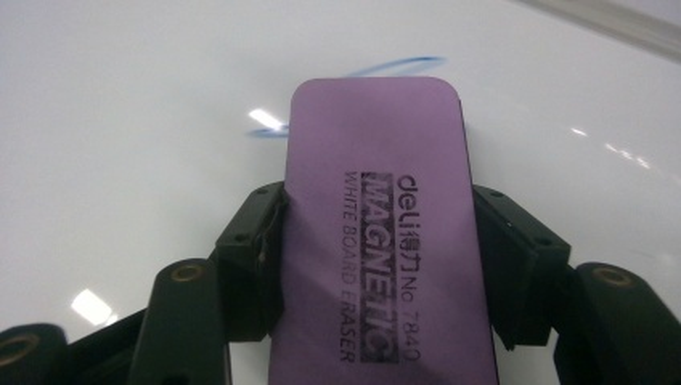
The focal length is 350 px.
(1) Which is the more faraway one, the surface at column 188, row 81 or the purple eraser near column 383, row 217?
Options: the surface at column 188, row 81 | the purple eraser near column 383, row 217
Solution: the surface at column 188, row 81
(2) Which is the more faraway one, the surface at column 134, row 297 or the surface at column 32, row 76?
Options: the surface at column 32, row 76 | the surface at column 134, row 297
Solution: the surface at column 32, row 76
(3) Which is the more faraway one, the surface at column 375, row 143 or the surface at column 410, row 26?
Options: the surface at column 410, row 26 | the surface at column 375, row 143
Solution: the surface at column 410, row 26
(4) Which is the more faraway one, the surface at column 538, row 44 or the surface at column 479, row 225?
Options: the surface at column 538, row 44 | the surface at column 479, row 225
Solution: the surface at column 538, row 44
(5) How far from the surface at column 134, row 297 is the purple eraser near column 383, row 217?
Options: 276 millimetres | 156 millimetres | 88 millimetres
Solution: 88 millimetres
